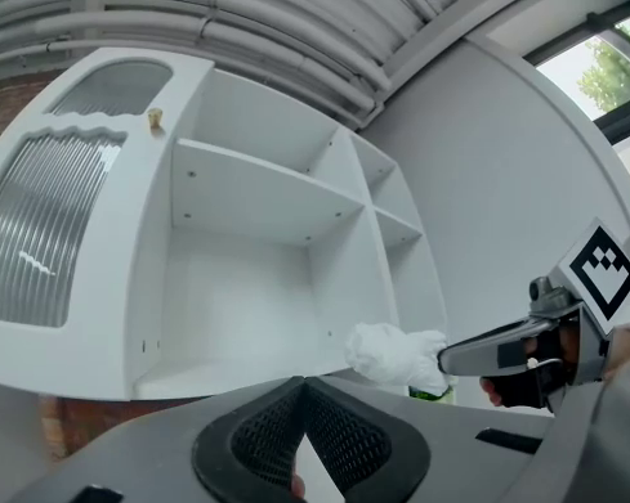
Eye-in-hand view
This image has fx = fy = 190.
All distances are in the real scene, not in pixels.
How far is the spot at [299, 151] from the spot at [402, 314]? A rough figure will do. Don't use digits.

Six hundred forty-eight millimetres.

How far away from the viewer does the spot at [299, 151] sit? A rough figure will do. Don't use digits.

Six hundred thirty-six millimetres.

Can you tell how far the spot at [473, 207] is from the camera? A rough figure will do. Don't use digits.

Seven hundred seventy-three millimetres.

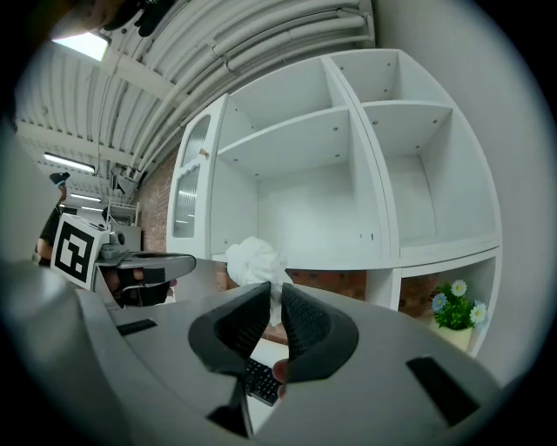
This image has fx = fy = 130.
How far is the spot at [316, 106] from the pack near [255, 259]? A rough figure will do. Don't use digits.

Six hundred eighty-seven millimetres.

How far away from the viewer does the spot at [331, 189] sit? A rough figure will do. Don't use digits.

Four hundred forty-eight millimetres.

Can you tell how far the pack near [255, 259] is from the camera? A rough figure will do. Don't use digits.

One hundred nineteen millimetres.

